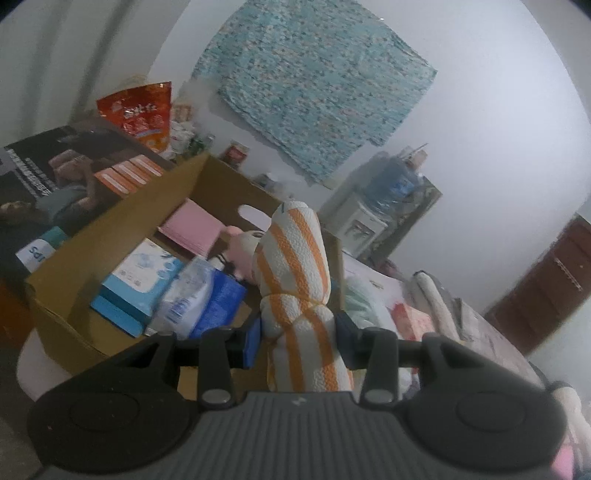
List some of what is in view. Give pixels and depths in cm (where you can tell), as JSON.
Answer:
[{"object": "dark printed box", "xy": [55, 177]}, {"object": "blue bottle", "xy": [397, 181], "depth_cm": 169.0}, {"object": "white water dispenser", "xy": [355, 225]}, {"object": "dark brown wooden door", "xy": [547, 281]}, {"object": "red snack bag", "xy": [142, 111], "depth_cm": 111.1}, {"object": "blue patterned cloth", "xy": [314, 85], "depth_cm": 155.8}]

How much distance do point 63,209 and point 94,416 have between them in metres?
0.489

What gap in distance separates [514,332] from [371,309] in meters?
2.818

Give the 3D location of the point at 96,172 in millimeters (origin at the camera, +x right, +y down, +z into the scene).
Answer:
(-435, -171, 460)

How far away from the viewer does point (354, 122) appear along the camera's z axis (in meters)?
1.694

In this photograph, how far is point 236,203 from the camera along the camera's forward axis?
48.4 centimetres

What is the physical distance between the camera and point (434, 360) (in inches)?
2.90

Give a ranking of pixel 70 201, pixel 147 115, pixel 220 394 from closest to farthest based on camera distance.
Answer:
pixel 220 394 → pixel 70 201 → pixel 147 115

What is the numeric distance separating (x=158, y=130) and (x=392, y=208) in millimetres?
1557

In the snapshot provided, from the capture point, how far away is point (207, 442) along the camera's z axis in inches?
1.81

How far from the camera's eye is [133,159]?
0.569 meters

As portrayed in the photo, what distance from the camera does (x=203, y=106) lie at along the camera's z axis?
162.1 centimetres

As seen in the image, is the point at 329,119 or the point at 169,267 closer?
the point at 169,267

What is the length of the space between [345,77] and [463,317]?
5.142ft

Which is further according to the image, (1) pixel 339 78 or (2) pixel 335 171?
(2) pixel 335 171

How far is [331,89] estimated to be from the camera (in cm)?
157.4

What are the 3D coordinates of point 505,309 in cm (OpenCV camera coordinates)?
(225.6, 62.7, 233.9)

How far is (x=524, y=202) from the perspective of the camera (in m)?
1.881
